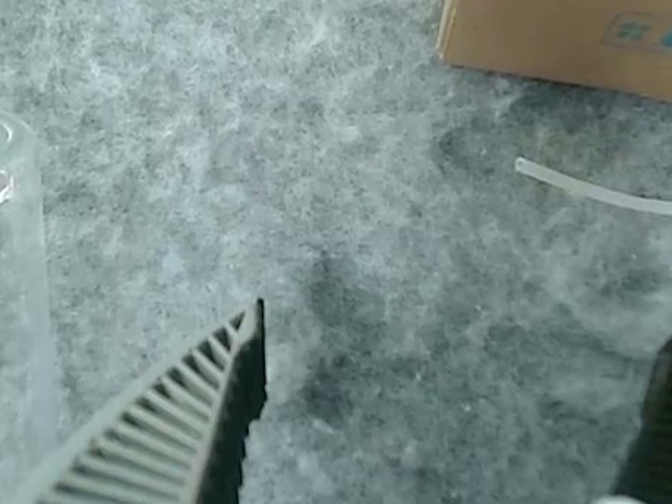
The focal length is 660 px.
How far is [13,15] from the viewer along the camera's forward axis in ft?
0.544

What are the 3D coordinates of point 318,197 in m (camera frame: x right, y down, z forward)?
(-0.004, -0.013, 0.151)

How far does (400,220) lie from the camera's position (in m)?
0.148

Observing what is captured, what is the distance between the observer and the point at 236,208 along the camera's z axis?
0.152m

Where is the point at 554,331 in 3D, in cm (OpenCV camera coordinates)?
(4.6, 1.7, 14.1)

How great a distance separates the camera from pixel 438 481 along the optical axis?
138mm

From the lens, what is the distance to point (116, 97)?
0.159 m

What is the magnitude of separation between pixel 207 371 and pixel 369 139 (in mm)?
69

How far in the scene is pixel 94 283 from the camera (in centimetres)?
15.2

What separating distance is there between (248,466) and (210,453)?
5.5 cm

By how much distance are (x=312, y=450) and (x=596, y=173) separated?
86 millimetres

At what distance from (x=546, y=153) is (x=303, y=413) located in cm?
7.9

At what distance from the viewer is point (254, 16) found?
0.524 ft

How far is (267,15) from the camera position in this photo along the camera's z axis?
159 mm

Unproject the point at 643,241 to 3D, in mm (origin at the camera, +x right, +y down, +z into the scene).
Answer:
(66, -2, 142)

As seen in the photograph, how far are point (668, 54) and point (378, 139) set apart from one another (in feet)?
0.201

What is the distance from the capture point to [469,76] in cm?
15.2

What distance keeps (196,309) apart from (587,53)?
9.9 centimetres
